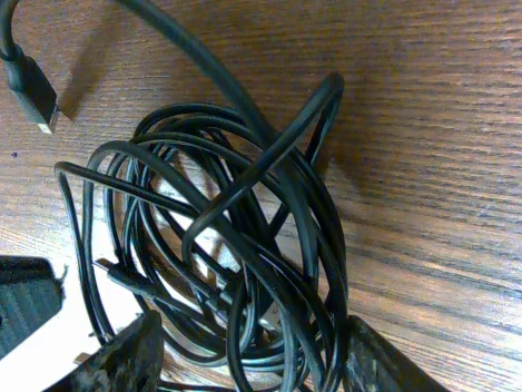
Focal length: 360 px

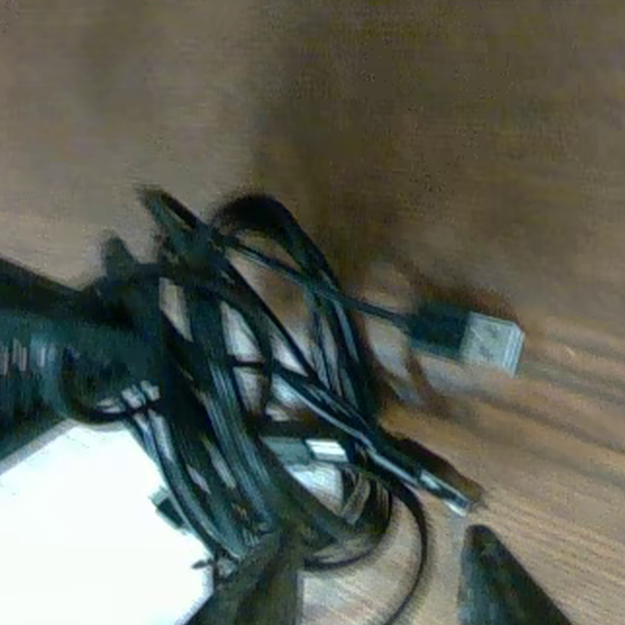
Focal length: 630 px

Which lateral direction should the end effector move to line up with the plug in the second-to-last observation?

Left.

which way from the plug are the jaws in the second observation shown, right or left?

Left.

